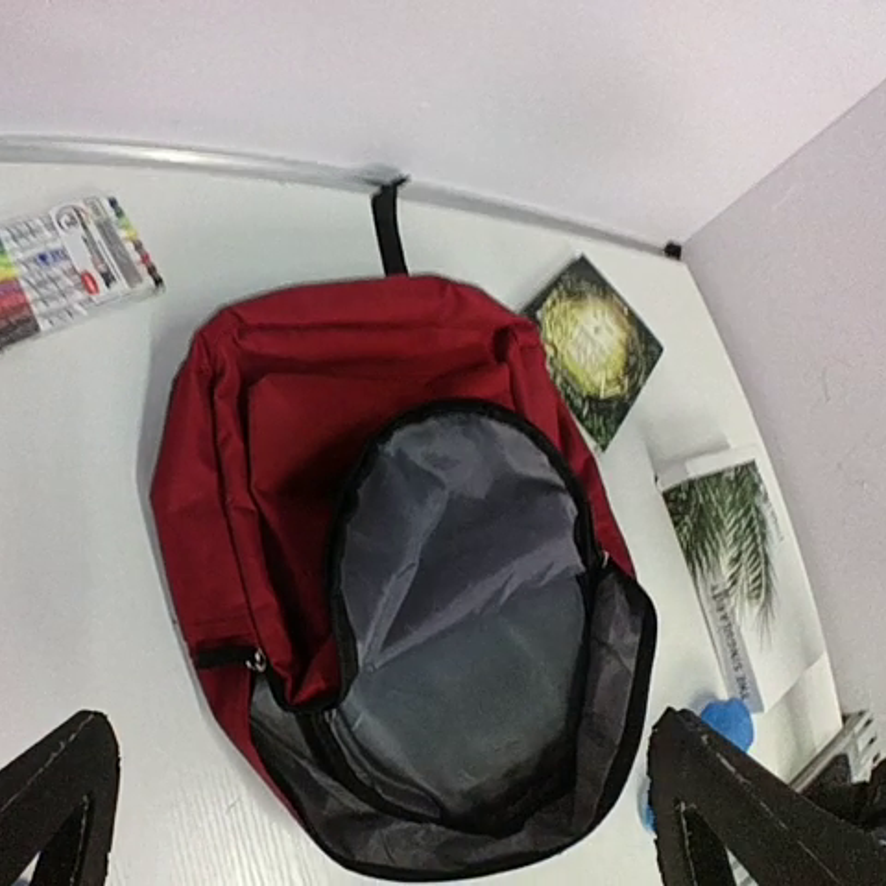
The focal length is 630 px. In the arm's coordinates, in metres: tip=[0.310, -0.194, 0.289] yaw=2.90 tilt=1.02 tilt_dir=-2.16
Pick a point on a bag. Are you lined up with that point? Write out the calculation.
Bag: at (279, 425)
Going straight down, the gripper lands at: (153, 727)
Gap right in the picture: about 0.045 m
Gap up in the picture: about 0.177 m
Picture right, in the arm's axes = (cos(yaw), sin(yaw)) = (cos(2.90), sin(2.90)) = (-0.971, 0.239)
Picture up, in the arm's axes = (-sin(yaw), cos(yaw)) = (-0.239, -0.971)
Move = gap right * picture right + gap up * picture up = 0.045 * (-0.971, 0.239) + 0.177 * (-0.239, -0.971) = (-0.086, -0.161) m
New position = tip + move = (0.310, -0.194) + (-0.086, -0.161) = (0.224, -0.355) m
Length of the move = sqrt((-0.086)^2 + (-0.161)^2) = 0.183 m
Lined up (within 0.02 m)? 0.183 >= 0.02, so no
